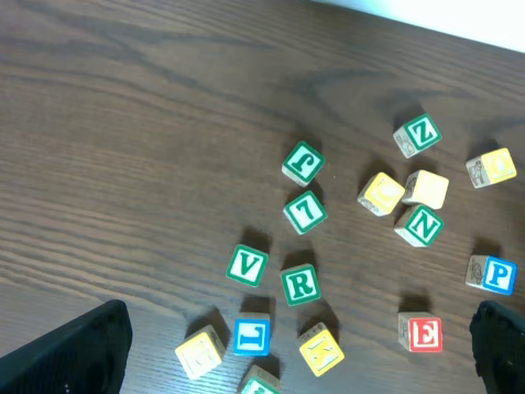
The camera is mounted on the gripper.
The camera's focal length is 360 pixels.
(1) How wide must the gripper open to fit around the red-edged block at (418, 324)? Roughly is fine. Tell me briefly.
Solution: Around 4 centimeters across.
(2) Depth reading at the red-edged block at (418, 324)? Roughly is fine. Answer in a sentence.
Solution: The red-edged block at (418, 324) sits about 32 centimeters away.
